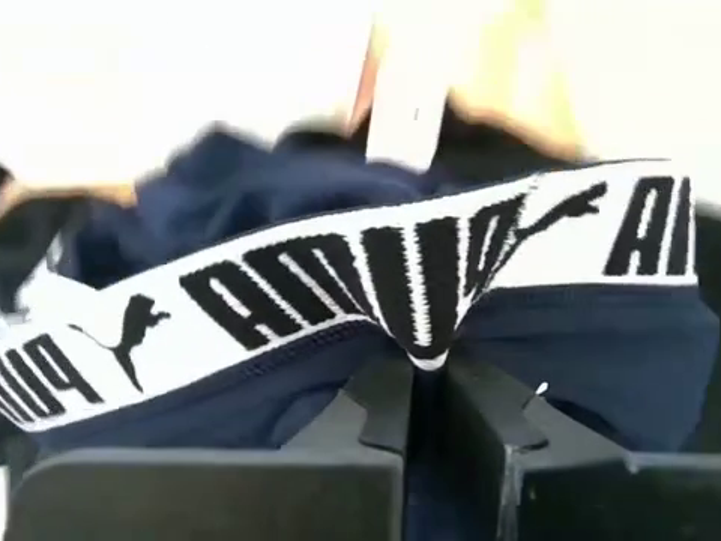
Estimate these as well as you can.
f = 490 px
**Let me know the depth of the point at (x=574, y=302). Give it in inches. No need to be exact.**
4 inches

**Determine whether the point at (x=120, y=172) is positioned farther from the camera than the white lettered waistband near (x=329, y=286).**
Yes

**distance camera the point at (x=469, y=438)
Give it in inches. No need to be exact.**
3 inches

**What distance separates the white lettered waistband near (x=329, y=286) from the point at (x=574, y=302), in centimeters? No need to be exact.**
6 centimeters

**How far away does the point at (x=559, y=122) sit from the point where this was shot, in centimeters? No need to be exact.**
30 centimeters

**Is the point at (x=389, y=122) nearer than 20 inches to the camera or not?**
Yes

